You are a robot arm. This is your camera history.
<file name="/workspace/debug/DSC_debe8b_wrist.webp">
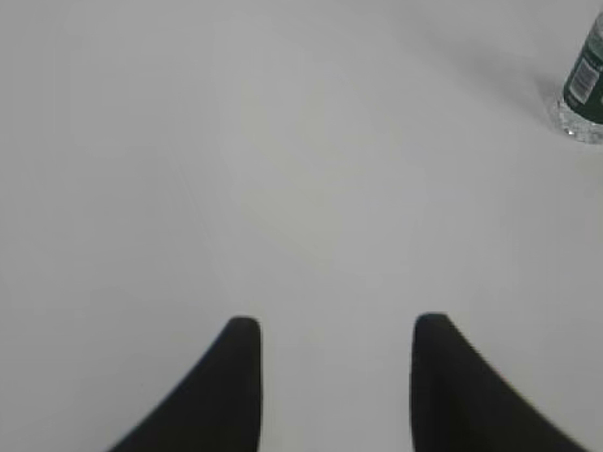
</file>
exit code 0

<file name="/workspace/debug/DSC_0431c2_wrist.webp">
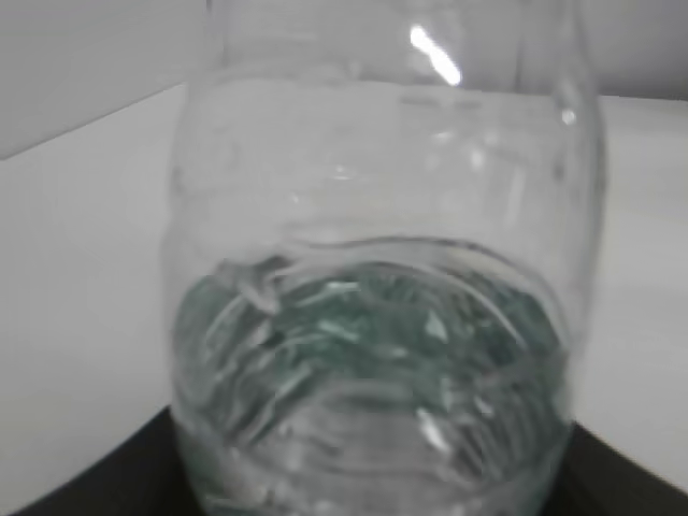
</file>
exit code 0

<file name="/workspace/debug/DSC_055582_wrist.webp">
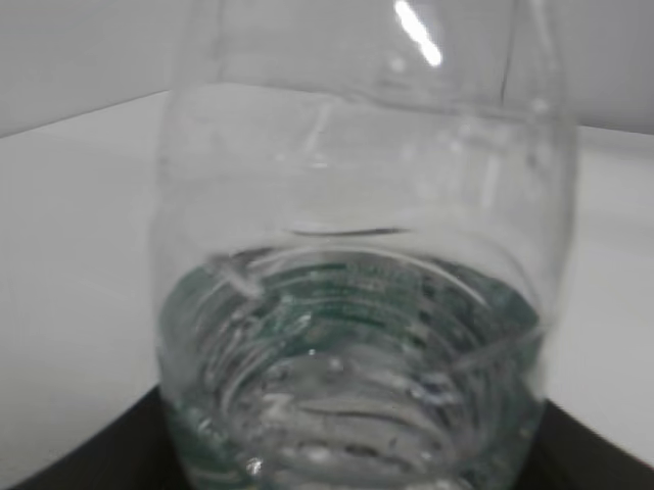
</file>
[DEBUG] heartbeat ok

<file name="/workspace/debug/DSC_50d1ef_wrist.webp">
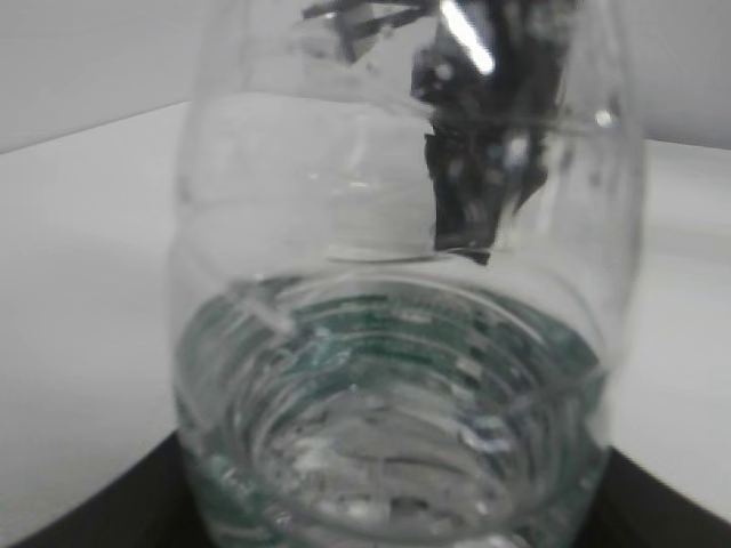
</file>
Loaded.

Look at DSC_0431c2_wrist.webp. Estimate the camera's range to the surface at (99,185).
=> Approximately 36.6 cm.
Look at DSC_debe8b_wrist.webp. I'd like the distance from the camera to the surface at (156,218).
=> Looks like 42.9 cm.
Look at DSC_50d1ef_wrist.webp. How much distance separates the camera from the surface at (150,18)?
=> 52.3 cm or so.
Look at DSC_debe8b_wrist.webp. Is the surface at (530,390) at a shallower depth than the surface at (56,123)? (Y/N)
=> Y
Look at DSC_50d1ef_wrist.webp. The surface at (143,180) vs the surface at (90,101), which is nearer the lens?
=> The surface at (143,180) sits closer.
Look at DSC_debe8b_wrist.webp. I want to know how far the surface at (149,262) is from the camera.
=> The camera is 40.8 cm from the surface at (149,262).
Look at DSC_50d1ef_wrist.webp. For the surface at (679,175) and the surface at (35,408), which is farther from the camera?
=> Farther: the surface at (679,175)
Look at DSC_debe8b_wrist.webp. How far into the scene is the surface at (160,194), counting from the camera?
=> Maybe 44.1 cm.
